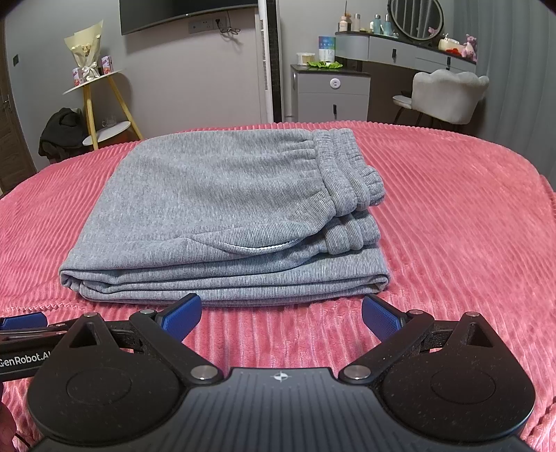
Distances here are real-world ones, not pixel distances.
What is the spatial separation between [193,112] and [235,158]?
1871 millimetres

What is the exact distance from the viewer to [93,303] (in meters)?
0.22

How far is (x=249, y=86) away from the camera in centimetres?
169.9

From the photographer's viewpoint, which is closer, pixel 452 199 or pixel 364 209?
pixel 364 209

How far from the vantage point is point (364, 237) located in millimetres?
215

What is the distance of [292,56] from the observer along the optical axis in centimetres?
146.6

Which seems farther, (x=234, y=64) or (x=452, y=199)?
(x=234, y=64)

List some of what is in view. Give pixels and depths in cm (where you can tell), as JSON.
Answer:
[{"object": "bedspread", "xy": [451, 216], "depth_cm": 28.5}, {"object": "white chair", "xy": [448, 93], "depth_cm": 106.7}, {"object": "grey cabinet", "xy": [330, 93], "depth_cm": 134.1}, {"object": "round mirror", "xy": [415, 17]}, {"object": "yellow-legged side table", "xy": [90, 118], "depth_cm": 129.1}]

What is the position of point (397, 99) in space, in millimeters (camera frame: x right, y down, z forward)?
(691, -870, 1336)

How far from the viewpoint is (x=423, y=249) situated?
0.24 meters

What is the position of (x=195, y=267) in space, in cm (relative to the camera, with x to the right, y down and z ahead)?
(-6.9, 1.9, 19.8)

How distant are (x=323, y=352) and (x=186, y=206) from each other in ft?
0.58

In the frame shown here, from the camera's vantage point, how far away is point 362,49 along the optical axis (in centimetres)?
118.4

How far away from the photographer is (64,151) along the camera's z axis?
1.40 meters

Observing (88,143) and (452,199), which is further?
(88,143)

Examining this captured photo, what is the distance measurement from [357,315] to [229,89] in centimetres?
196.8

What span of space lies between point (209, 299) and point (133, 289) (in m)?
0.07

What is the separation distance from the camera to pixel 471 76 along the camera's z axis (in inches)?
36.50
